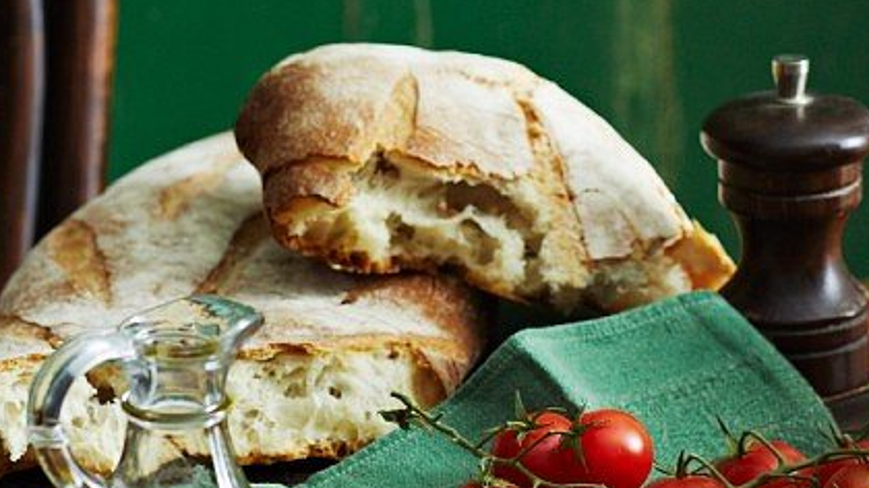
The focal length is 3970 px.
Input: How far back from the lens is the wooden pepper grinder (m)? Answer in a sentence.
Output: The z-distance from the camera to the wooden pepper grinder is 1.38 metres.
Input: Which is farther out, point (48, 123) or point (541, 242)? Answer in a sentence.
Output: Checking point (48, 123) against point (541, 242), the farther from the camera turns out to be point (48, 123).
Input: What's the z-distance of point (309, 96) from the camera (m)? Answer in a sentence.
Output: Point (309, 96) has a depth from the camera of 1.44 metres.
